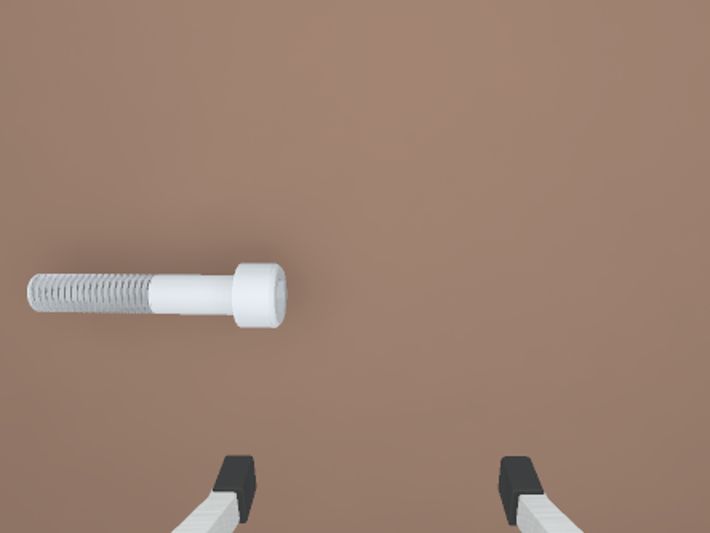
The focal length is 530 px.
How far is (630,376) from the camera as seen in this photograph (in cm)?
27.4

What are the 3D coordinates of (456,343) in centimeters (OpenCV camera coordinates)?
(5.3, 4.0, 27.6)

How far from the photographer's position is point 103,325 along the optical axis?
0.29 metres

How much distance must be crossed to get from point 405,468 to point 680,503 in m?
0.16

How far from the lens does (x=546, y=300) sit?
0.26 meters

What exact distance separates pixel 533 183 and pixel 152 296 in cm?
18.5

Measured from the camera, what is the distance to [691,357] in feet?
0.88

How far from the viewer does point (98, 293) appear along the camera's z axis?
25.7 centimetres

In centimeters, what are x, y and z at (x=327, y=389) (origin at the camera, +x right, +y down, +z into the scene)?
(-1.5, 6.8, 29.2)

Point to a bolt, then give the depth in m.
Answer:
(168, 293), 0.253 m

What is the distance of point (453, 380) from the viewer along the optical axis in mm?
283

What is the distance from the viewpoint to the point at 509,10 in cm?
22.3

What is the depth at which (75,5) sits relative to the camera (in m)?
0.24
